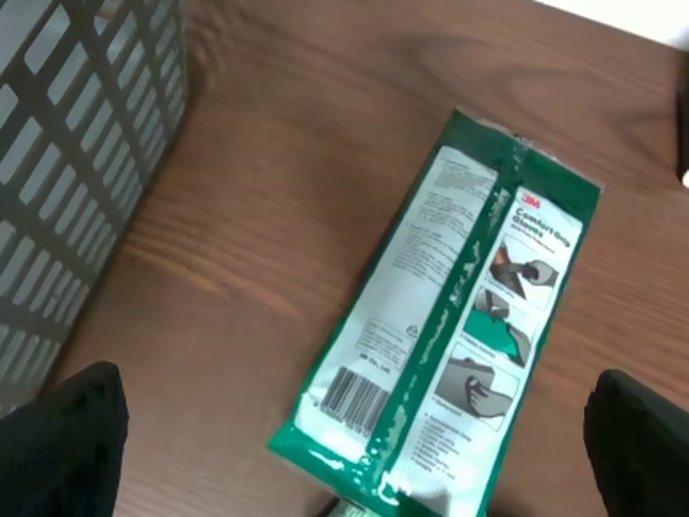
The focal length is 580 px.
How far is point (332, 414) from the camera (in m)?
0.361
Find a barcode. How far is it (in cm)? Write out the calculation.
Position in the image: (354, 400)
Endpoints: (329, 388), (379, 414)
Size in the image = sqrt((379 - 329)^2 + (414 - 388)^2) = 56 px
Physical size: about 3.6 cm
Distance = focal length * physical size / size in the image = 580 * 3.6 / 56 = 37.3 cm
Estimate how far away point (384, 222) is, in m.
0.448
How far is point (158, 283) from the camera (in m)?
0.411
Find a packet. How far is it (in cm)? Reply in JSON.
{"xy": [395, 430], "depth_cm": 36.3}
